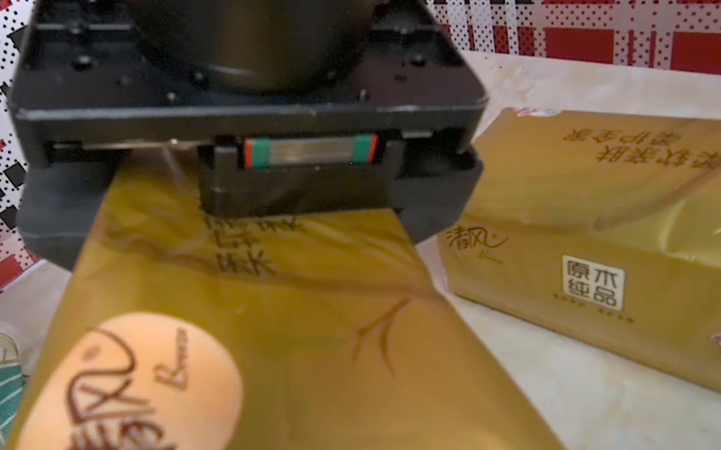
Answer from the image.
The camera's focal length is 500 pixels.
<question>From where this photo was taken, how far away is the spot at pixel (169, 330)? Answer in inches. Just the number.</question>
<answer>2.7</answer>
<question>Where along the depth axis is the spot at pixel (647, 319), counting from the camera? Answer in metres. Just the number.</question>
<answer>0.224</answer>
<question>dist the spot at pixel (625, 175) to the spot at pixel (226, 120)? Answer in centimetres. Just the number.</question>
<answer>18.4</answer>
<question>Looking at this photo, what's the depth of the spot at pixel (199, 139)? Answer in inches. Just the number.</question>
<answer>3.7</answer>
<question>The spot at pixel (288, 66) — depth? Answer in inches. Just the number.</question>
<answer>3.8</answer>
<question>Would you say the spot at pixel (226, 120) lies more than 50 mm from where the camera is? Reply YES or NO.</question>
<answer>YES</answer>
